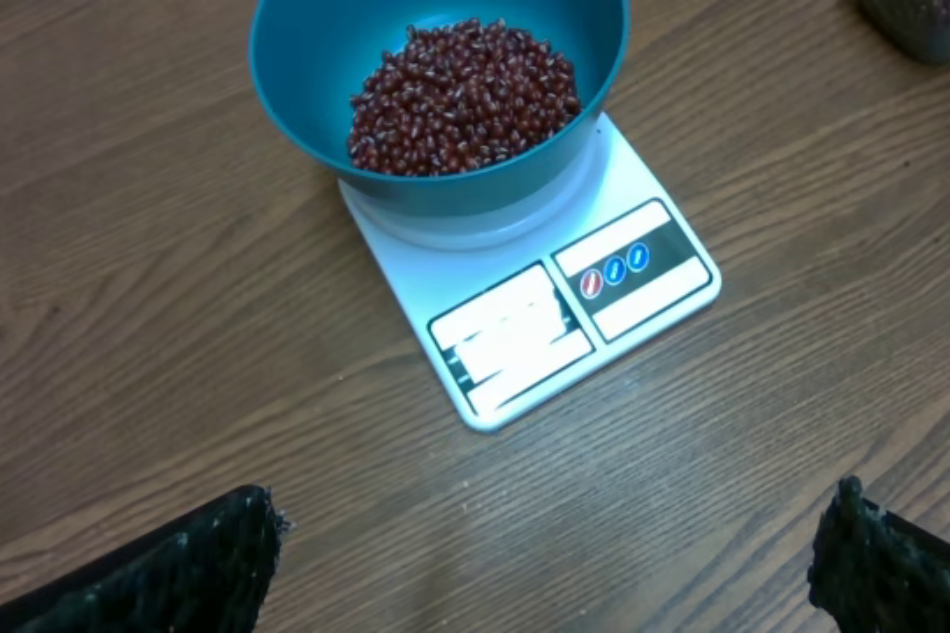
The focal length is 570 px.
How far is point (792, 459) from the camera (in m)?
0.28
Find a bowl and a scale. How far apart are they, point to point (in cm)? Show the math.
Bowl: pixel (321, 41), depth ≈ 28.4 cm
Scale: pixel (540, 283), depth ≈ 29.4 cm
Difference in the image plane ≈ 16.4 cm
Depth difference = 29.4 − 28.4 = 1.0 cm
Straight-line distance = √(difference in the image plane² + depth difference²) = √(16.4² + 1.0²) = 16.4 cm
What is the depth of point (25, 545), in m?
0.28
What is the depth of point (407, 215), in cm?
27.6
